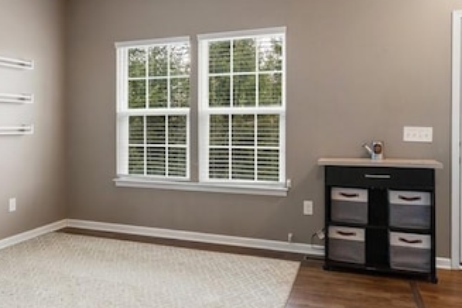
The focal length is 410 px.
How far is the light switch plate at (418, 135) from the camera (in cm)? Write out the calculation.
Endpoints: (402, 133), (433, 134)
True size ≈ 25.7 cm
Size in pixels = √((433 − 402)² + (134 − 133)²) = 31 px
Depth = focal length × true size ÷ size in pixels = 410 × 25.7 ÷ 31 = 339.9 cm
